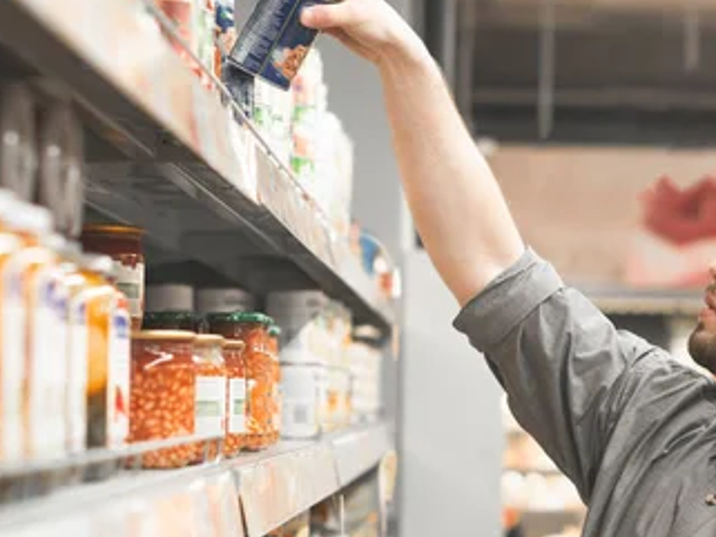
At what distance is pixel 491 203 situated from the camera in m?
2.33

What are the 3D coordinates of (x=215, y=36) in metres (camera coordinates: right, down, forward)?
(-0.18, -0.29, 1.85)

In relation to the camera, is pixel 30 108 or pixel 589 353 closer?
pixel 30 108

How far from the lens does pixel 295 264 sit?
2956 millimetres

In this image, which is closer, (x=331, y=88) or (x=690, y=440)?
(x=690, y=440)

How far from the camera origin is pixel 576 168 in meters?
8.11

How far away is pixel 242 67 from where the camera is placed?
1892mm

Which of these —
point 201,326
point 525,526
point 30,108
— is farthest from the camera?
point 525,526

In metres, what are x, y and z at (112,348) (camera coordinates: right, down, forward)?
(-0.20, 0.07, 1.23)

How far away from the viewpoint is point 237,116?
1689 millimetres

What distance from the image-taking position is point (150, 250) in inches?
105

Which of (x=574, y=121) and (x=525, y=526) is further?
(x=574, y=121)

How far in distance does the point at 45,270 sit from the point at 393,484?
12.4ft

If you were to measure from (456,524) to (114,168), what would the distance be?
3.39 metres

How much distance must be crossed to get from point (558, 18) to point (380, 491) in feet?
20.7

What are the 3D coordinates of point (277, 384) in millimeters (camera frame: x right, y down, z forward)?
(-123, 178, 2263)

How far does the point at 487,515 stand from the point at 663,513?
2.70 metres

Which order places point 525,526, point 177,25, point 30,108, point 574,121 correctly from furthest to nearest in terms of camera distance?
1. point 574,121
2. point 525,526
3. point 177,25
4. point 30,108

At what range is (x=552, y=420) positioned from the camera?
7.98ft

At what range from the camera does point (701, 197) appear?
309 inches

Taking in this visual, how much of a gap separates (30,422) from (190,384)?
0.59 m

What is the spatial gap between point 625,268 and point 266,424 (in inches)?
233

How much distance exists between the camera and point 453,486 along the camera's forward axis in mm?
4862
